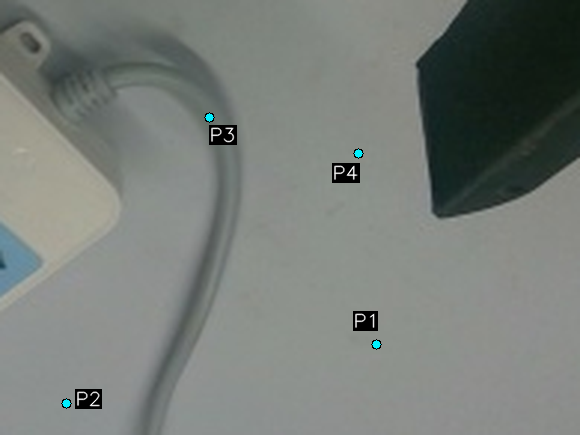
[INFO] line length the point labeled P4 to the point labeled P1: 0.096 metres
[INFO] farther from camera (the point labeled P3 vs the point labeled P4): The point labeled P4
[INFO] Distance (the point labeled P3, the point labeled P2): 0.148 metres
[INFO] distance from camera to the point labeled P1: 0.291 metres
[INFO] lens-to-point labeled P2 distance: 0.268 metres
